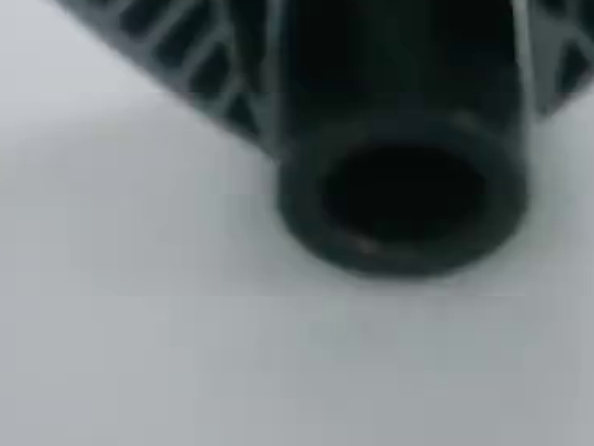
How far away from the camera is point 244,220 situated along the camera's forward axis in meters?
0.13

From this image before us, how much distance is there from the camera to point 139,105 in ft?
0.41

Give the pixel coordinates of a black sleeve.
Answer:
[405,182]

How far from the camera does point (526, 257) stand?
12.7cm

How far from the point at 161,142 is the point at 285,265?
0.03m

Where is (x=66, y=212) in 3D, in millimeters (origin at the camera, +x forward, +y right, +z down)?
(133, -41, -2)

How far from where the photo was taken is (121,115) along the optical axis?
125mm

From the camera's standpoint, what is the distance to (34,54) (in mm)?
126

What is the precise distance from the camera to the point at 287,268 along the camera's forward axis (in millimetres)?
133

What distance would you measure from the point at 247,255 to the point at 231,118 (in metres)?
0.04

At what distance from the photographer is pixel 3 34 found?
12.6cm

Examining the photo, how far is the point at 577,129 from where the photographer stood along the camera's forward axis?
118 mm

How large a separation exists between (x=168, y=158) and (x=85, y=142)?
0.047 feet

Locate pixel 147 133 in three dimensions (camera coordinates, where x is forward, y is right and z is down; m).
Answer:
(0.126, -0.025, -0.015)
